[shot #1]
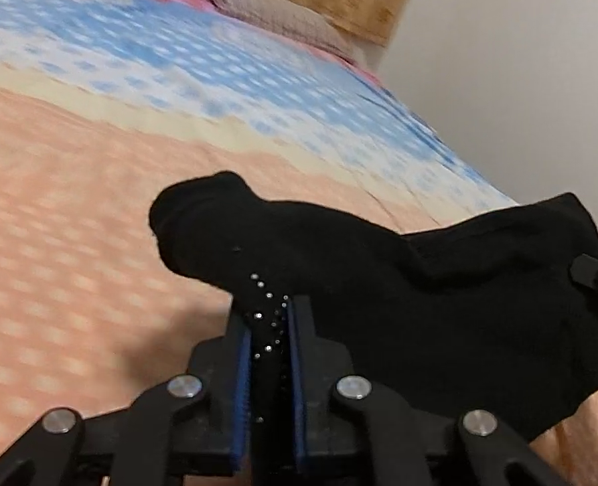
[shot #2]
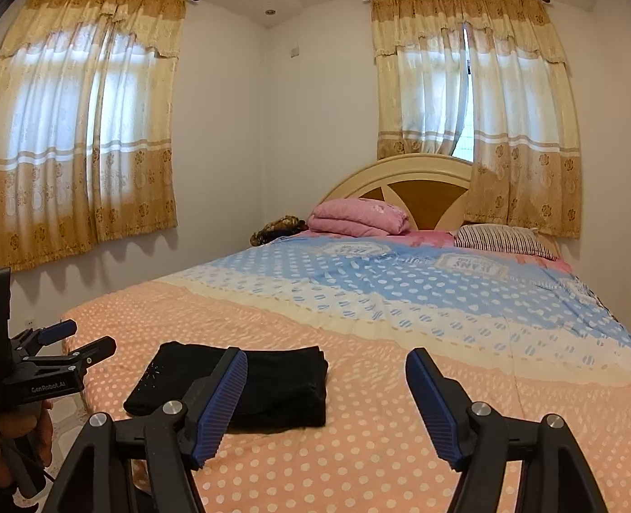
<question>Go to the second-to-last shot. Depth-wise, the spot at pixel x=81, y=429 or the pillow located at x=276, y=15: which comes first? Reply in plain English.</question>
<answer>Looks like the spot at pixel x=81, y=429.</answer>
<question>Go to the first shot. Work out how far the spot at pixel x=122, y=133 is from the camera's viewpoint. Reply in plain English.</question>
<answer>That's 38.3 cm.</answer>
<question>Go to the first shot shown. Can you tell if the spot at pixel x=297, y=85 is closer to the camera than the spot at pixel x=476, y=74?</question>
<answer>Yes</answer>
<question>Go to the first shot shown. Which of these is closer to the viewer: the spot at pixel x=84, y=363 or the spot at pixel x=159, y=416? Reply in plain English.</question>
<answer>The spot at pixel x=159, y=416 is closer.</answer>
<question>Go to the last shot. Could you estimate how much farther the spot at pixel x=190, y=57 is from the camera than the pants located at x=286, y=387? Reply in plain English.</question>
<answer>About 122.5 cm further away.</answer>
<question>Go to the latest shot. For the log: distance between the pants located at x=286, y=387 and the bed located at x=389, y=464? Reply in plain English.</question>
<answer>Roughly 16.5 cm in a straight line.</answer>
